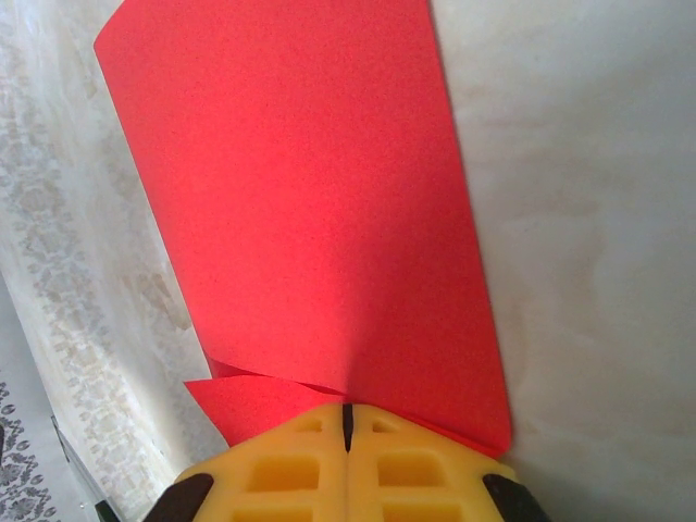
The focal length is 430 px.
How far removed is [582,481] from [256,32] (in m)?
0.092

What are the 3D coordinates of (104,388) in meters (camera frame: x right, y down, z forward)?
(-0.161, 0.081, 0.280)

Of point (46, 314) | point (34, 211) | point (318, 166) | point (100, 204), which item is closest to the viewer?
point (318, 166)

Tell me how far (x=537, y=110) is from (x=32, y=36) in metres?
0.208

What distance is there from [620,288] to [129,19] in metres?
0.127

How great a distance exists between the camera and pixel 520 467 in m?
0.068

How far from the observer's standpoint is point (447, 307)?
6.8 cm

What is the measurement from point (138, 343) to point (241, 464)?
0.495 feet

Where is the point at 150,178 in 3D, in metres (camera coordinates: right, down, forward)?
(-0.061, -0.027, 0.131)

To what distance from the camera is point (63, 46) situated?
15.2 cm

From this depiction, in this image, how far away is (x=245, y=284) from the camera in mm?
109

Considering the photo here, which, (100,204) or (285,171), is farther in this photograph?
(100,204)

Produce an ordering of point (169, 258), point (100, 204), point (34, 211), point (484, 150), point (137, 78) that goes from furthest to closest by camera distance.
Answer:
point (34, 211) → point (100, 204) → point (169, 258) → point (137, 78) → point (484, 150)

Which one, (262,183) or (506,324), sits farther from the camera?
(262,183)

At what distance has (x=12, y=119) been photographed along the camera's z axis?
0.239 metres

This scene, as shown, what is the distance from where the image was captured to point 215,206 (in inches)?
4.25

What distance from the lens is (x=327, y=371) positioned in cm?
9.5

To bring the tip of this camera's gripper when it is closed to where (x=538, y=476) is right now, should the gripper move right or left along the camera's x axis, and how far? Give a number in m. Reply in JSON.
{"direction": "right", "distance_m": 0.029}

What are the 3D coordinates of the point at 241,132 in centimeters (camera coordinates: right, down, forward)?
(-2.3, -2.9, 9.1)

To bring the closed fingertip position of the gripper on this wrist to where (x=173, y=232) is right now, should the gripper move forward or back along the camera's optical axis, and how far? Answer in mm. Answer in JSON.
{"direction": "forward", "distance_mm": 37}

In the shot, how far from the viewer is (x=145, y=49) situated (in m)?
0.110

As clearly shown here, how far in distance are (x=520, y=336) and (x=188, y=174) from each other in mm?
91

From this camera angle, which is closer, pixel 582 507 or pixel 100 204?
pixel 582 507

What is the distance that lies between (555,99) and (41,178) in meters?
0.267

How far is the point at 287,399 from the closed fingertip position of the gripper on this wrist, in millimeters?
24

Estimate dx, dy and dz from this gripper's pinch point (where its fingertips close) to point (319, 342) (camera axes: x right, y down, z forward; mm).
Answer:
(-7, -18, 1)

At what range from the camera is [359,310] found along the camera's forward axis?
0.083 m
